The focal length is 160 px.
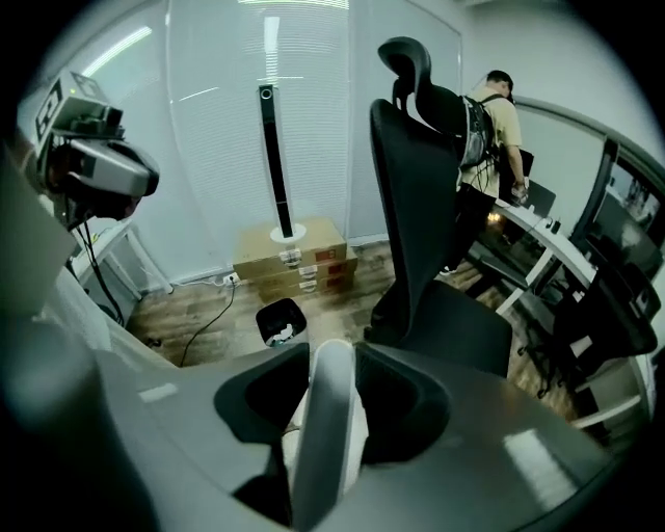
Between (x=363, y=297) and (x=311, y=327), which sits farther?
(x=363, y=297)

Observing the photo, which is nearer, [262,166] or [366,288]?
[262,166]

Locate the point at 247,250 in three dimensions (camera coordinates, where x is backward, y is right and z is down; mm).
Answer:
(-900, -522, -105)

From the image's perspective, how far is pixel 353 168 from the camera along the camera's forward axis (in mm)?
1105

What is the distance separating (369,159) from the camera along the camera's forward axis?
1.088 metres

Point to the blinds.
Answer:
(218, 125)

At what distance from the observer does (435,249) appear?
0.372m

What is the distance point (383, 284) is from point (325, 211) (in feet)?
2.508

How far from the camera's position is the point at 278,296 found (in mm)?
1082

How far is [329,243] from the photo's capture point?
0.958 metres

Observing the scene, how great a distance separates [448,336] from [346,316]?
653mm

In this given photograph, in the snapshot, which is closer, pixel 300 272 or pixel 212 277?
pixel 300 272

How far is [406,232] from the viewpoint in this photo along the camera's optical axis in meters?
0.227

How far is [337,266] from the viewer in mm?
1062

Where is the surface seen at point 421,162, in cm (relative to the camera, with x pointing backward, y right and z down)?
(-23.3, 16.2, -19.2)

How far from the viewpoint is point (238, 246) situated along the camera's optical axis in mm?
930

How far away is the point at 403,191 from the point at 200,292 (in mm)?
1579

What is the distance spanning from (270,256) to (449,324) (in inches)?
36.26

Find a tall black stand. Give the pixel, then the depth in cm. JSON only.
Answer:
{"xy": [272, 155], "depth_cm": 67.0}
